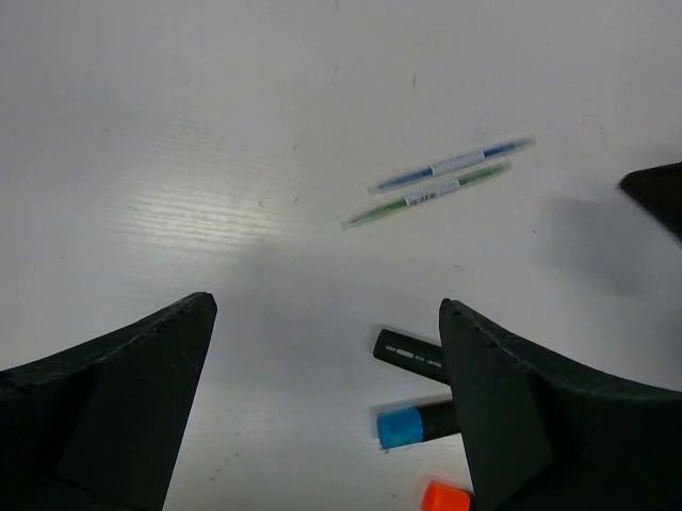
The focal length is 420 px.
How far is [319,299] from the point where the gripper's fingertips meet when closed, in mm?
176

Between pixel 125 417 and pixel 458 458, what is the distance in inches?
12.88

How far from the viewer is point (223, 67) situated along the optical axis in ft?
1.007

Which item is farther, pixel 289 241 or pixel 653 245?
pixel 653 245

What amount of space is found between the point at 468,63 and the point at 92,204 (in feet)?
1.024

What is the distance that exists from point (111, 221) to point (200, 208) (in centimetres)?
6.2

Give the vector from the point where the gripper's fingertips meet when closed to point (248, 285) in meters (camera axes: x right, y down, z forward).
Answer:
(-0.063, 0.003, 0.164)

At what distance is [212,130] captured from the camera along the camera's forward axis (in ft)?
1.005

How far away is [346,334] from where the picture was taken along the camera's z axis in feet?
1.082

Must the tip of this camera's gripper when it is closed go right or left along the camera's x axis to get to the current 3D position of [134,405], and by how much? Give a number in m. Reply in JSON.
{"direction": "left", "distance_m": 0.041}

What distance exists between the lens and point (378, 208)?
33.3cm

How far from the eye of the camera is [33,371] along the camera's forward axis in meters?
0.079

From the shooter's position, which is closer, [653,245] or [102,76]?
[102,76]

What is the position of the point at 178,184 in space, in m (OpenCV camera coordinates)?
(-0.118, -0.054, 0.302)

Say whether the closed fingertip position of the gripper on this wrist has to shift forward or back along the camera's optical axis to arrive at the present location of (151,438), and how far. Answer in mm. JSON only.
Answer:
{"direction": "back", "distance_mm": 45}

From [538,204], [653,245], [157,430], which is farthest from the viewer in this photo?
[653,245]

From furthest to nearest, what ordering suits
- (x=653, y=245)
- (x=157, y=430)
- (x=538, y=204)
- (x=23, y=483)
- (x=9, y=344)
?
1. (x=653, y=245)
2. (x=538, y=204)
3. (x=9, y=344)
4. (x=157, y=430)
5. (x=23, y=483)

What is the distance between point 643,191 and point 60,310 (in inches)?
15.38

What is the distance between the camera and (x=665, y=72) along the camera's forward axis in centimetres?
38.7

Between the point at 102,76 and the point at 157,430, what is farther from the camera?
the point at 102,76

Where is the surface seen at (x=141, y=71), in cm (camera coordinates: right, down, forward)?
(-14.3, -13.4, 29.6)

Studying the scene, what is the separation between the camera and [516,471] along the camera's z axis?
0.084 m

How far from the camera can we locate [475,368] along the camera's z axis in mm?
109

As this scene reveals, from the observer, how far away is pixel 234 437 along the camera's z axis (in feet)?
1.031

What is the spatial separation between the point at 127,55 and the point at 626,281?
1.493ft

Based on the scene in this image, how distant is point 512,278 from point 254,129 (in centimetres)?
24.5

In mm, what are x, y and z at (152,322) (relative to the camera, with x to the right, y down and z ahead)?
(-51, 17, 112)
